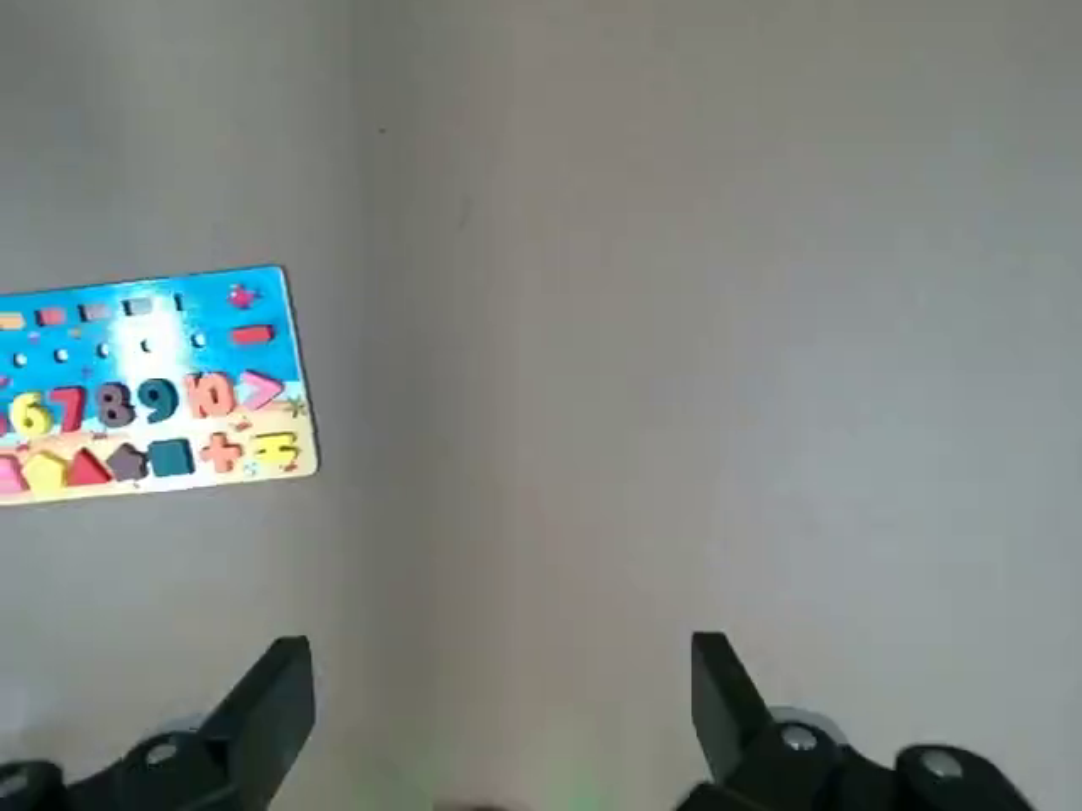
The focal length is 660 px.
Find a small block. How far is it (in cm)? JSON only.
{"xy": [171, 455], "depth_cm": 56.0}
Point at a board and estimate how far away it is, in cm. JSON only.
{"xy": [153, 384], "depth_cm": 54.9}
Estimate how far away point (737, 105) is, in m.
0.502
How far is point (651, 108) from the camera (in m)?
0.504
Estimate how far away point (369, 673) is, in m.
0.605
